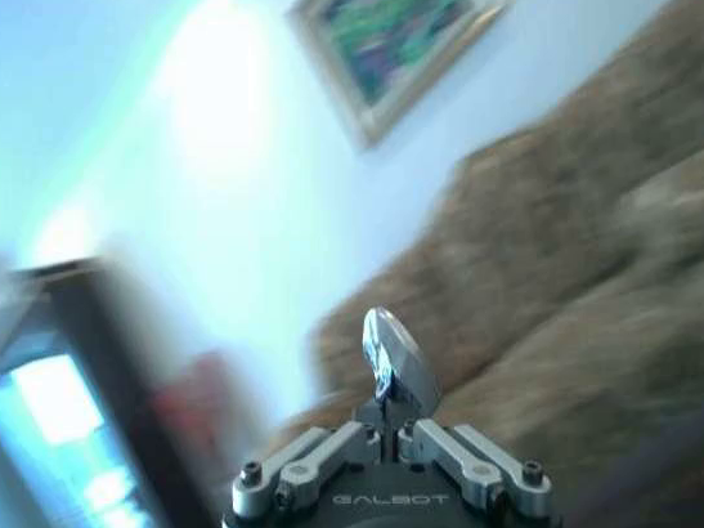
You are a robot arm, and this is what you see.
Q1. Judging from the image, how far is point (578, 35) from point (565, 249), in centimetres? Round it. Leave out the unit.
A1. 62

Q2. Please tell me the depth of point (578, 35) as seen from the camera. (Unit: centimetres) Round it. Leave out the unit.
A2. 144

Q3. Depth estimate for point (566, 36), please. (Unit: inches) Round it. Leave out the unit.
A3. 57

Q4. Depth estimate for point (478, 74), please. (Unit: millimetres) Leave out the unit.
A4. 1550

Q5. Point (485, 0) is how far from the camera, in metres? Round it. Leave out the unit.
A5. 1.50

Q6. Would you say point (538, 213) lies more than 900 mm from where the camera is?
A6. yep

